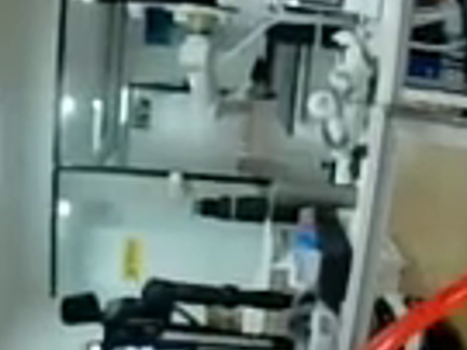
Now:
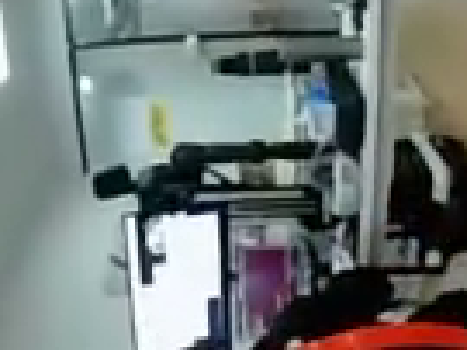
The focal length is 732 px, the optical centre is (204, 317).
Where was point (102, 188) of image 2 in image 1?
[68, 314]
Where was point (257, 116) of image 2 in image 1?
[232, 261]
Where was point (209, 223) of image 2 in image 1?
out of view
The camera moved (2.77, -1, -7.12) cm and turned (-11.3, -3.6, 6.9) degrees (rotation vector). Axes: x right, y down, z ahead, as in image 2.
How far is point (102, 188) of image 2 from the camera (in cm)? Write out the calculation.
Same point in image 1: (68, 314)
Lens distortion: small
Without the rotation = (68, 314) rotated by (11.3, 3.6, -6.9) degrees = (105, 183)
Parallax in y = 183 − 188 = -5 px, too small to triangulate
Estimated depth ≈ 349.8 cm
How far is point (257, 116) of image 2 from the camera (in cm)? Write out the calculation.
Same point in image 1: (232, 261)
Lens distortion: too large to triangulate
Estimated depth ≈ 556.2 cm
